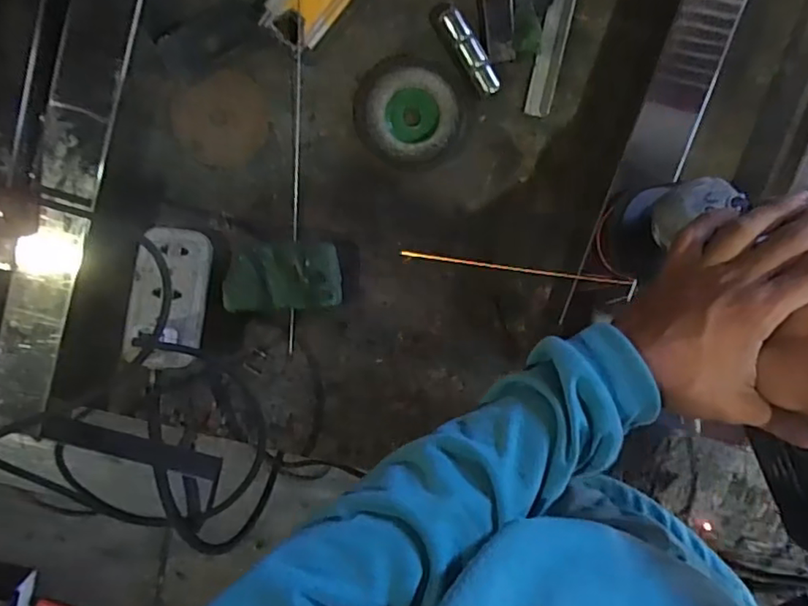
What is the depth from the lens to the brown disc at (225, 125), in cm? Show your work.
Edges: (170, 117), (270, 117)
Real span across the line of sight ≈ 8.8 cm
Apparent span = 270 − 170 = 100 px
Focal length ≈ 590 px
Distance from the camera = focal length × real span ÷ apparent span = 590 × 8.8 ÷ 100 = 51.9 cm
